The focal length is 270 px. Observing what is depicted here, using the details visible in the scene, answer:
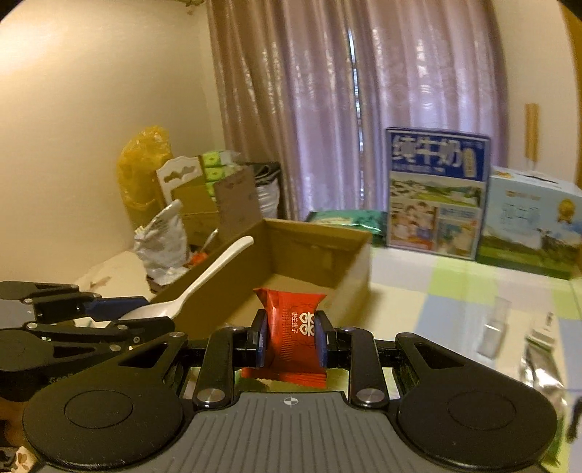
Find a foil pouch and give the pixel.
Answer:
[542,364]

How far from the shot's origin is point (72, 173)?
1072 mm

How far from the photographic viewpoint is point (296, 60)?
1315 millimetres

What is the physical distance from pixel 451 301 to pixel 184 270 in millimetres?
977

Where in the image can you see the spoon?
(204, 280)

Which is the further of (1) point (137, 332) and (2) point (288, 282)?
(2) point (288, 282)

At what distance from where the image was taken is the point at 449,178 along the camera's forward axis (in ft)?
1.544

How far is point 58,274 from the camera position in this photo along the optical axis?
3.599 feet

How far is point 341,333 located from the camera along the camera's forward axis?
99mm

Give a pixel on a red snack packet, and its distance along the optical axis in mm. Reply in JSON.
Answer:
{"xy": [295, 328], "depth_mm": 130}

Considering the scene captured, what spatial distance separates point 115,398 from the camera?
0.047m

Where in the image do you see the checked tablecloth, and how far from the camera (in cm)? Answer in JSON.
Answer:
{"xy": [455, 291], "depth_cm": 45.0}

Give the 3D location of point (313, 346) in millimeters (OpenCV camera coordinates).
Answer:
(11, 46, 126)

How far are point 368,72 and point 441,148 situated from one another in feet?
3.456

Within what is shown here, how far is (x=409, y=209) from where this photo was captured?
55.2 centimetres

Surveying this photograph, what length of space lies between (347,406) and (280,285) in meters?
0.487

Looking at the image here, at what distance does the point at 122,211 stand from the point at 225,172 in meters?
0.690

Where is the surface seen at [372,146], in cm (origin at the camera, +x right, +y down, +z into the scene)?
(45.3, -58.5, 138.1)

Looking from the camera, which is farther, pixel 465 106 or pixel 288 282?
pixel 465 106

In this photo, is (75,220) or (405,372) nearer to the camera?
(405,372)

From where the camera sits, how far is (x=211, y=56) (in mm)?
1553
